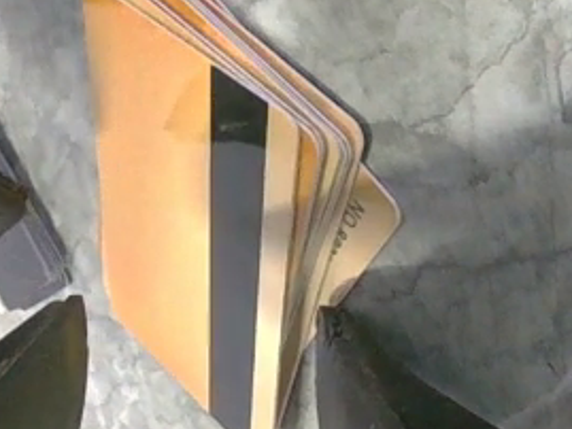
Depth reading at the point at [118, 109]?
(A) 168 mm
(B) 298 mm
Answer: (A) 168 mm
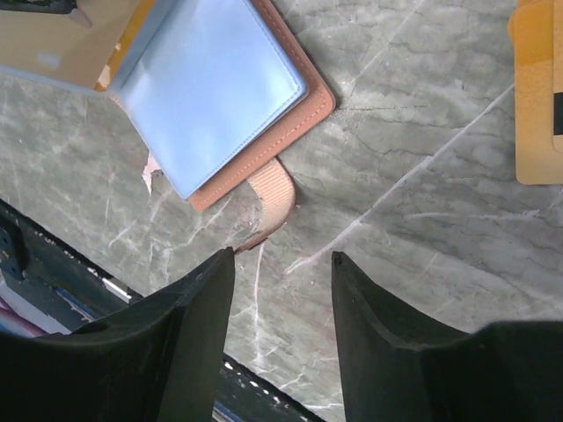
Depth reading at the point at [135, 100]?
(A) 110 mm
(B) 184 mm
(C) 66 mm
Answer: (B) 184 mm
